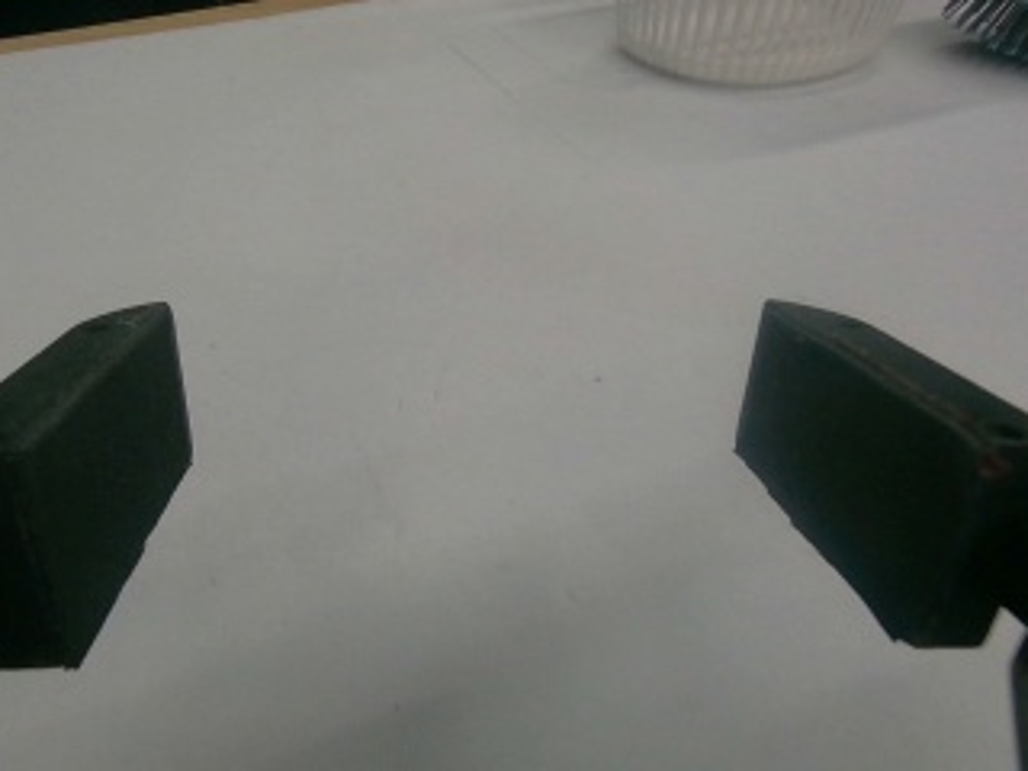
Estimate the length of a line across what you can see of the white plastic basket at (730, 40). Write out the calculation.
Real size: about 11.3 cm
Edge pixels: (621, 41), (881, 41)
Size in the image = 881 - 621 = 260 px
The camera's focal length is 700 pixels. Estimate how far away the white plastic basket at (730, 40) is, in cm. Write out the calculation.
Distance = focal length * real size / size in the image = 700 * 11.3 / 260 = 30.4 cm
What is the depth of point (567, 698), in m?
0.12
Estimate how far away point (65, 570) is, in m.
0.07
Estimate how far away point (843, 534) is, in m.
0.08
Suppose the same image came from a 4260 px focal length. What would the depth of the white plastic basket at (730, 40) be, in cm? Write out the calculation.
Distance = focal length * real size / size in the image = 4260 * 11.3 / 260 = 185.1 cm
